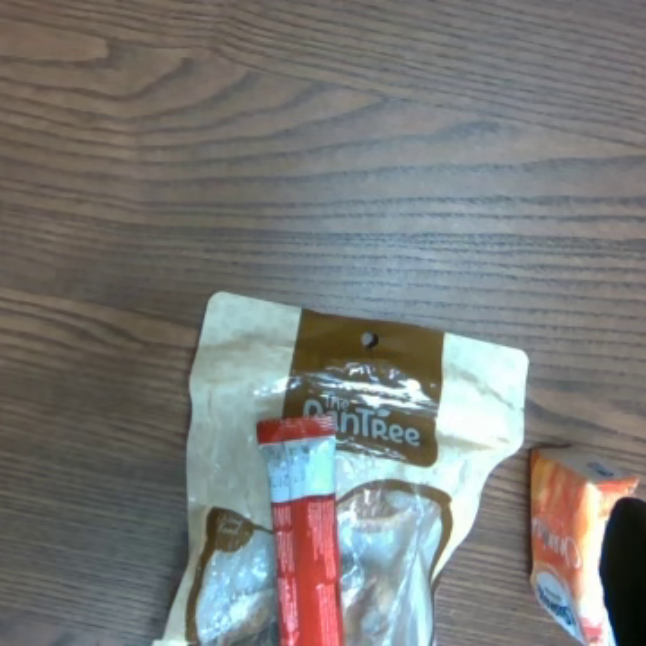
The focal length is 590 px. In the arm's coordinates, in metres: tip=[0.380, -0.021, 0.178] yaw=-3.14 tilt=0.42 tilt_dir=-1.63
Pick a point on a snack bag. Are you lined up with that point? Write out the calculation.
Snack bag: pixel (419, 388)
Spot straight below the gripper: (276, 387)
Error right in the picture ≈ 0.065 m
Error up in the picture ≈ 0.000 m
Picture right, in the arm's axes = (cos(yaw), sin(yaw)) = (cos(-3.14), sin(-3.14)) = (-1.000, -0.002)
Picture up, in the arm's axes = (-sin(yaw), cos(yaw)) = (0.002, -1.000)
Move = error right × picture right + error up × picture up = 0.065 × (-1.000, -0.002) + 0.000 × (0.002, -1.000) = (-0.065, 0.000) m
Goal = tip + move = (0.380, -0.021) + (-0.065, 0.000) = (0.315, -0.021) m
Length of the move = √((-0.065)² + 0.000²) = 0.065 m
Lined up (within 0.02 m)? 0.065 ≥ 0.02, so no
